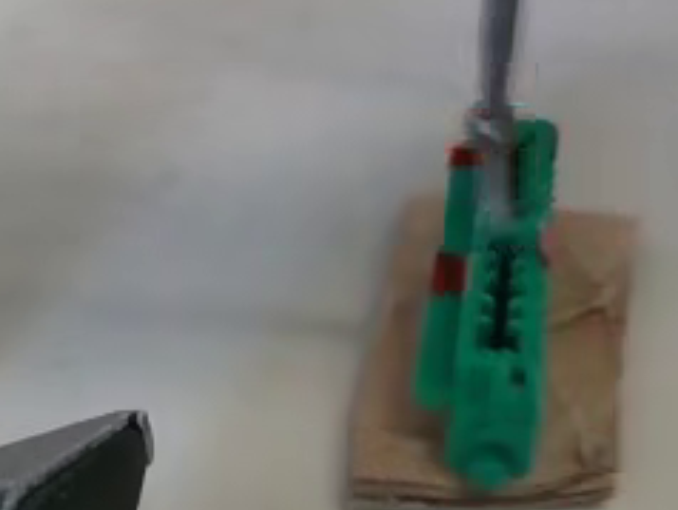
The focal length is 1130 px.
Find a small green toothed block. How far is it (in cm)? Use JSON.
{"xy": [480, 374], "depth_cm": 11.3}
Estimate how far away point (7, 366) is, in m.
0.12
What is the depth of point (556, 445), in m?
0.11
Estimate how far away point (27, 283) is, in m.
0.13
